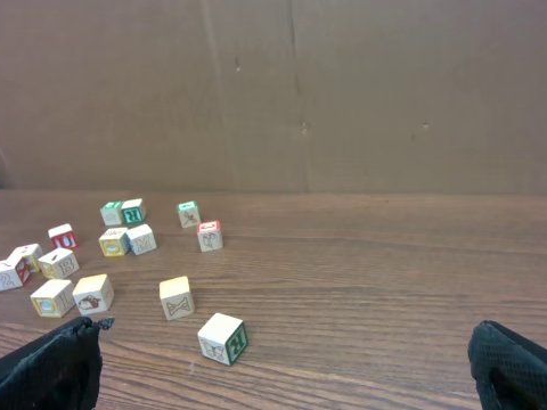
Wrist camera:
Input: Moving the yellow-faced cube near x=113, y=239 and the pale wooden cube near x=222, y=334 only sideways so that one eclipses the other as seen from the camera, which does the eclipsing, the pale wooden cube near x=222, y=334 or the yellow-faced cube near x=113, y=239?
Output: the pale wooden cube
Input: If one sentence says the yellow-faced cube near x=113, y=239 is not left of centre and another says the yellow-faced cube near x=113, y=239 is not right of centre, which sentence is wrong, the first or the second?
Output: the first
Input: Moving sideways, through which edge could the plain cube near x=94, y=295 leave the frame only after the longer trip: right or left?
Output: right
Input: With x increasing to the right across the image, is the x-coordinate of the pale wooden cube near x=222, y=334 less than that of the plain cube near x=94, y=295?
Output: no
Input: Using a depth slice that isolates whichever of the yellow-faced cube near x=113, y=239 and the pale wooden cube near x=222, y=334 is nearer, would the slice contain the pale wooden cube near x=222, y=334?
Output: yes
Input: Suppose a half-photo thumbnail must include the yellow-faced cube near x=113, y=239. Which half, right or left, should it show?
Output: left
